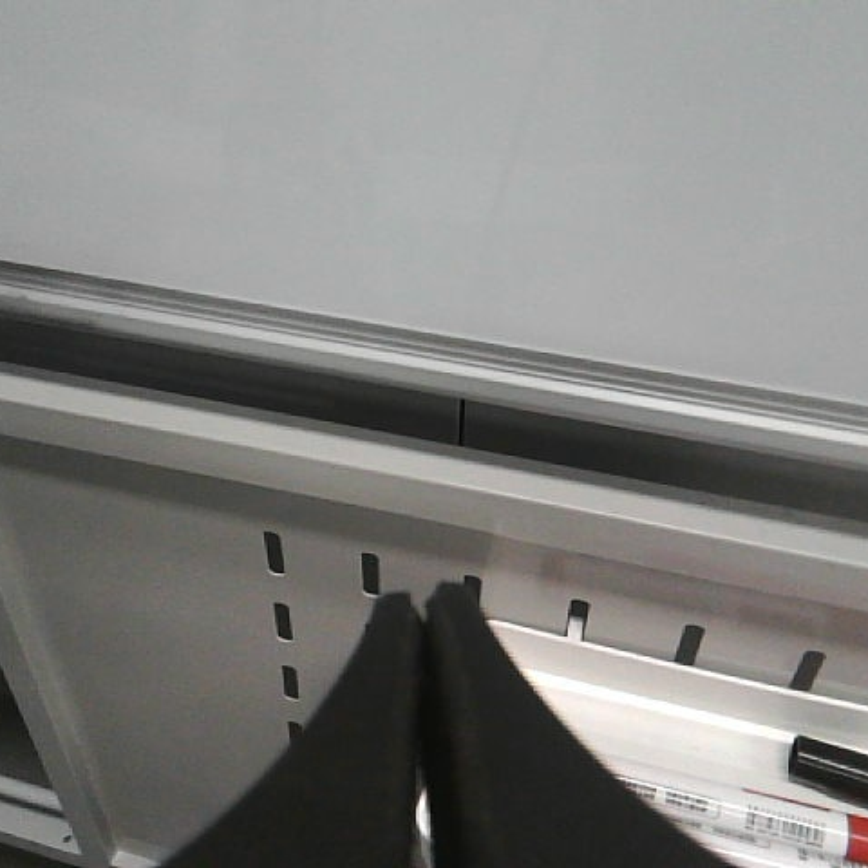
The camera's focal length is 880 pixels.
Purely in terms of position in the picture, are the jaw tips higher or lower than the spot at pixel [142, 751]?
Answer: higher
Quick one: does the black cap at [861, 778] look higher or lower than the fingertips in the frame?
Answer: lower
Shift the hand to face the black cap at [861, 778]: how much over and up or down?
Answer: right: 15.2 cm / down: 15.7 cm
